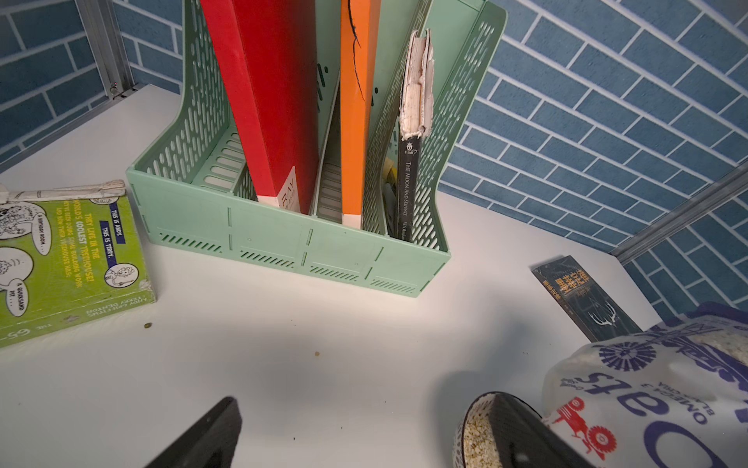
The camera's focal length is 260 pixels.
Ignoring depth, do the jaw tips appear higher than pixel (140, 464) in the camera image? Yes
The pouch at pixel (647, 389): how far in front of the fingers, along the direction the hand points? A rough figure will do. Approx. 5 centimeters
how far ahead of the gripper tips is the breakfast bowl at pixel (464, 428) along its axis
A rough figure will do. Approx. 7 centimeters
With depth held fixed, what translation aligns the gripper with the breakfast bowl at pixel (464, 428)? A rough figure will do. Right: 8 centimeters, then down: 14 centimeters
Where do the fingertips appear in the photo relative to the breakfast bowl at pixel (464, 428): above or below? Above
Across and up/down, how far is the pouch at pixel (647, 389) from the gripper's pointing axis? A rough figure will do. Right: 18 centimeters, then down: 6 centimeters
